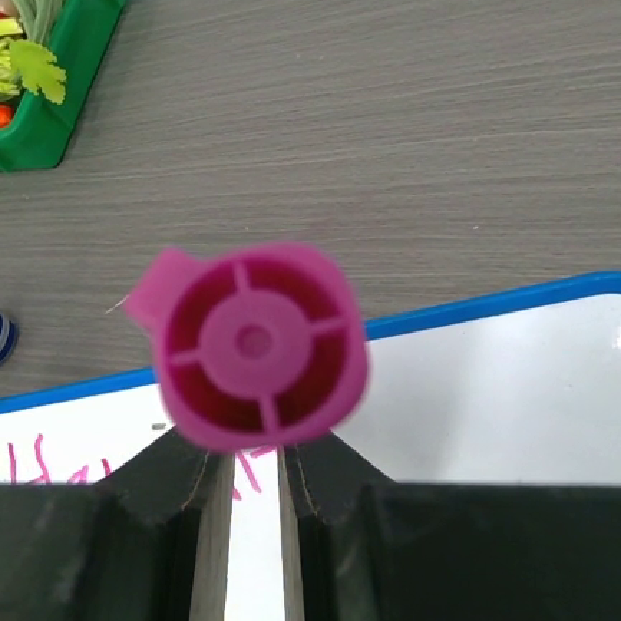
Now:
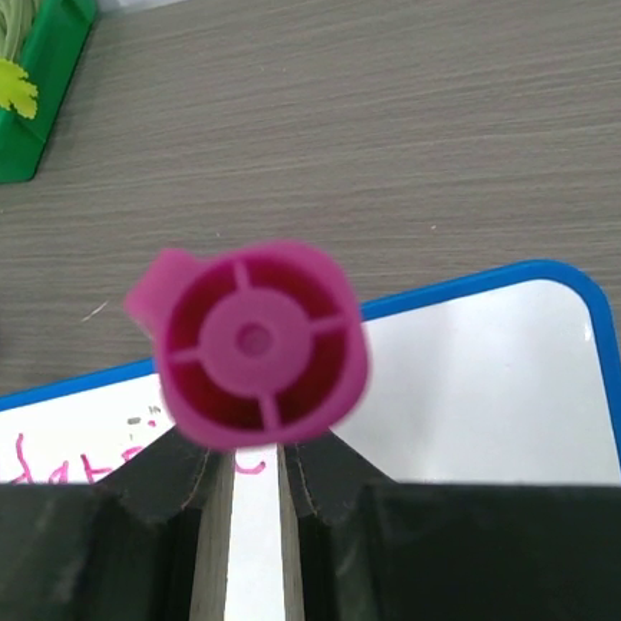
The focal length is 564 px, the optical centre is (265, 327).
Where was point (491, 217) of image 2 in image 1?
[537, 218]
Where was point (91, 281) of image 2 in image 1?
[115, 273]
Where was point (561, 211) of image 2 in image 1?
[615, 214]
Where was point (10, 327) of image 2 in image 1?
[32, 317]
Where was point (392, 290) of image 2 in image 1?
[429, 292]
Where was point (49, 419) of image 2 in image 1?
[69, 420]
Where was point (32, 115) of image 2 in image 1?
[60, 100]
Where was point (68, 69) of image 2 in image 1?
[97, 54]
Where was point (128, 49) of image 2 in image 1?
[159, 34]
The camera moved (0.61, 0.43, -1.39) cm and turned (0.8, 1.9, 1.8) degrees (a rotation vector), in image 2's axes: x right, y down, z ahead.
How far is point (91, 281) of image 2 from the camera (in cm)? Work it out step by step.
Match in image 1: (115, 273)
Lens distortion: small
With the camera's turn undone = (115, 273) rotated by (-0.8, -1.9, -1.8) degrees = (93, 286)
Parallax in y = 286 - 281 = 5 px, too small to triangulate
Depth ≈ 44.2 cm
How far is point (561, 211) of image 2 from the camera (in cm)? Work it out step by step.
Match in image 1: (615, 214)
Lens distortion: small
With the camera's turn undone = (615, 214) rotated by (-0.8, -1.9, -1.8) degrees = (585, 214)
Parallax in x = 585 - 561 = 24 px
Pixels from centre = 585 - 265 = 320 px
Depth = (focal length * move right - pixels from centre * move ahead) / parallax = (564 * 0.61 - 320 * (-1.39)) / 24 = (344.04 - (-444.8)) / 24 = 788.84 / 24 = 32.9 cm
